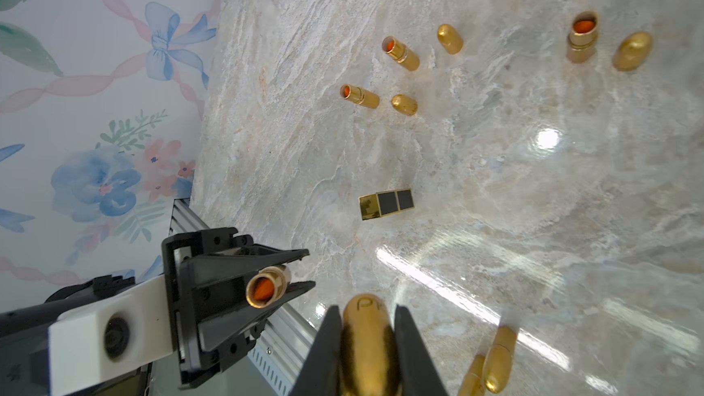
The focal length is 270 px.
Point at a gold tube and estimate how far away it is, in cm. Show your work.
Position in the image: (371, 388)
Endpoints: (340, 354), (396, 349)
Span in the image = sqrt((396 - 340)**2 + (354 - 349)**2) = 56 px
Physical span ~ 1.5 cm
Depth = focal length * physical span / span in the image = 270 * 1.5 / 56 = 7.2 cm
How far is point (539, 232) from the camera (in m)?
0.252
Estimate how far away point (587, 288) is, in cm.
23.2
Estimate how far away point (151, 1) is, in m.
0.536
